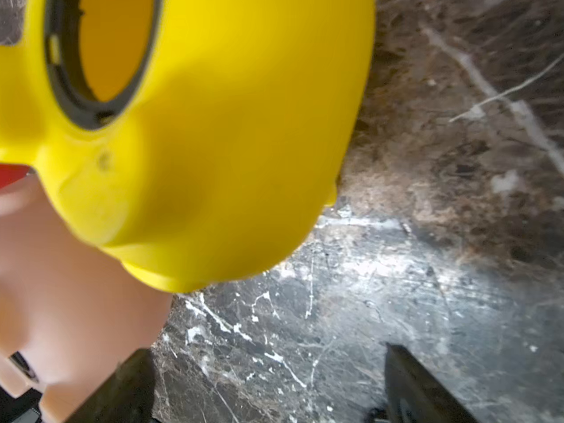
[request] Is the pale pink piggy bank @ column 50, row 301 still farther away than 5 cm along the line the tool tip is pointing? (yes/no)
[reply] No
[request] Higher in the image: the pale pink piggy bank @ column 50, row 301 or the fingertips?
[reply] The pale pink piggy bank @ column 50, row 301
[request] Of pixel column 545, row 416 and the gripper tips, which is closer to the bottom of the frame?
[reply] Pixel column 545, row 416
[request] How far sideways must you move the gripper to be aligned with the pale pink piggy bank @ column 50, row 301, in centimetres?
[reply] Left 10.0 cm
